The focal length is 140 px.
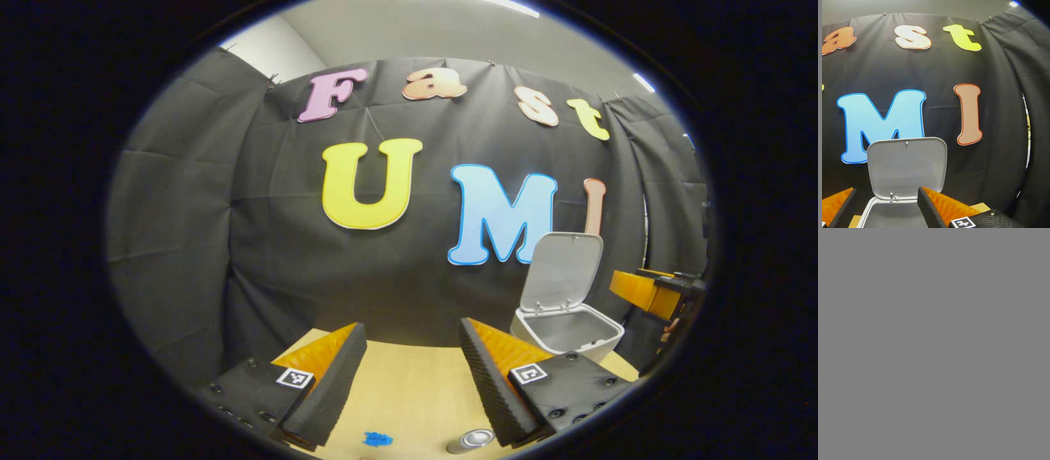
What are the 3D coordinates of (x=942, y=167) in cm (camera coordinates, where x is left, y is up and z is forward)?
(-2.3, -13.9, 30.6)

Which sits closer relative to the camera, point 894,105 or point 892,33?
point 894,105

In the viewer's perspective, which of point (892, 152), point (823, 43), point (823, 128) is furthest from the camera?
point (823, 43)

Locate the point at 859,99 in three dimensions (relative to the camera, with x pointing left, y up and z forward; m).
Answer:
(0.280, 0.071, 0.455)

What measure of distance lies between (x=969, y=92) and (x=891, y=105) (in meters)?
0.343

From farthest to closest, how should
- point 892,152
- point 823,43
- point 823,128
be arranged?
point 823,43 > point 823,128 > point 892,152

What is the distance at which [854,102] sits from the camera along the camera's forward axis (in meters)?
0.446

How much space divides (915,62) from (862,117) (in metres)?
0.354

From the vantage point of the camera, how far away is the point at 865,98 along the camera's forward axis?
46.3 centimetres

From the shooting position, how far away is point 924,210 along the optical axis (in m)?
0.101

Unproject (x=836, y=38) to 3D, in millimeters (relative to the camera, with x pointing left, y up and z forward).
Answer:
(472, 514, 502)

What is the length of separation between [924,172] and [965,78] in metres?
0.501

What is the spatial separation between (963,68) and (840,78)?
1.835 ft

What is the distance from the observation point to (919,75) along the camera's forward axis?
1.825ft

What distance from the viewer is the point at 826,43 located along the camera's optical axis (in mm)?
482

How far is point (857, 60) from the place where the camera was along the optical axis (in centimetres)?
50.0

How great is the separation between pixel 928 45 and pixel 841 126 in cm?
59.4

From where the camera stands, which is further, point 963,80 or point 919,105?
point 963,80

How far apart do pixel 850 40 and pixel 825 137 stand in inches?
22.34

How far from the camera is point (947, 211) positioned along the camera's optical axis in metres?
0.085

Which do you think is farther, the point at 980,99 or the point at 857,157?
the point at 980,99

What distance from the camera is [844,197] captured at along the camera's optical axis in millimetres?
86

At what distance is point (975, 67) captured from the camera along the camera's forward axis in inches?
25.82
